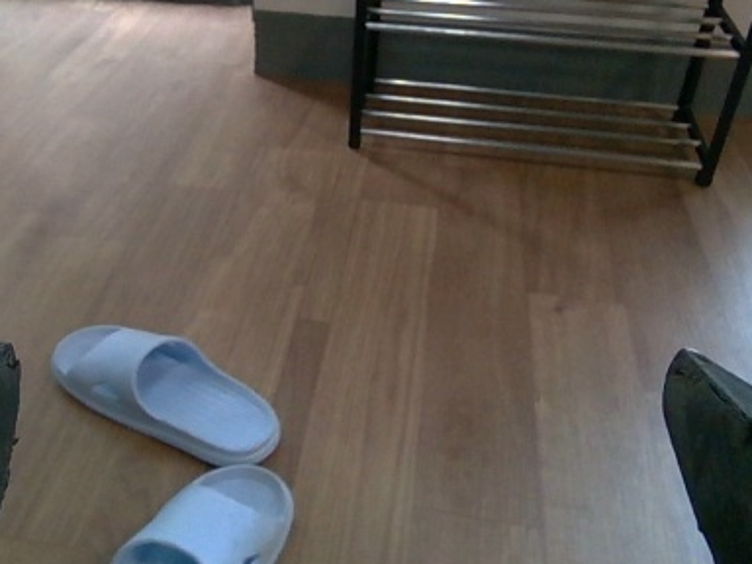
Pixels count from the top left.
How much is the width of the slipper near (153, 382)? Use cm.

9.0 cm.

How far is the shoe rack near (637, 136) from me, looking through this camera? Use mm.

1199 mm.

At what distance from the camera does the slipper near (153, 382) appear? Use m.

0.730 m.

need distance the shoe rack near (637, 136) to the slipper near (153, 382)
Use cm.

86.1 cm.

